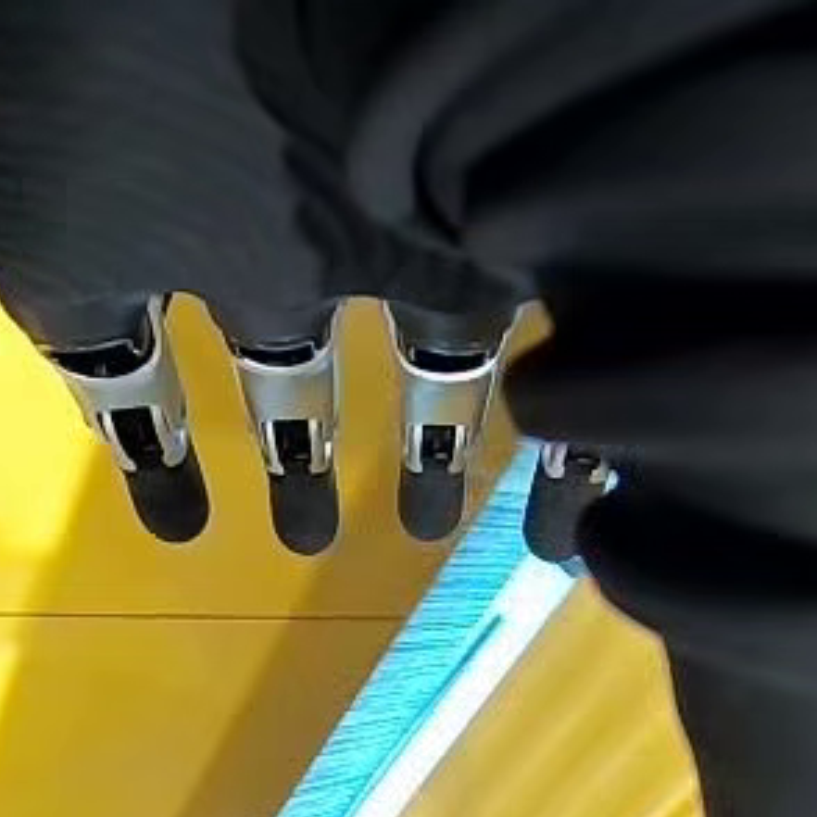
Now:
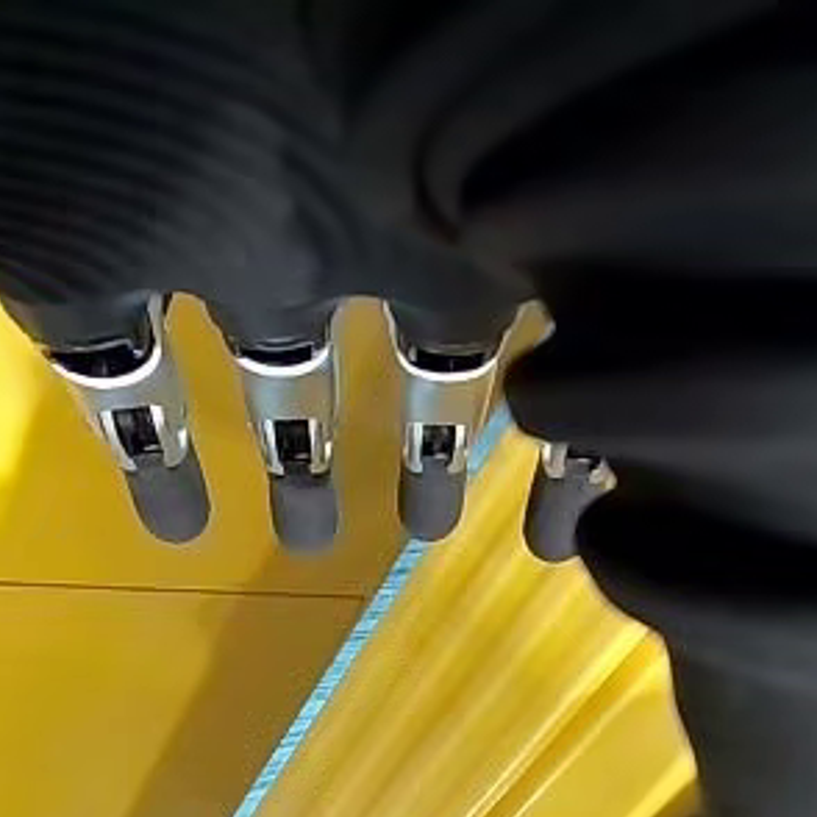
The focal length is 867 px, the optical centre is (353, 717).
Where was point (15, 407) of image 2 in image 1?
[72, 451]
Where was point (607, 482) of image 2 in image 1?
on the gripper
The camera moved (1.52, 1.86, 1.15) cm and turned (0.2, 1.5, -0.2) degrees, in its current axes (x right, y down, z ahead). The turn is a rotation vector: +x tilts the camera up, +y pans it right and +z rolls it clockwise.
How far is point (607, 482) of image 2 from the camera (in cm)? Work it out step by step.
In image 1: it moves with the camera, so can't triangulate
Estimated depth: about 12.7 cm
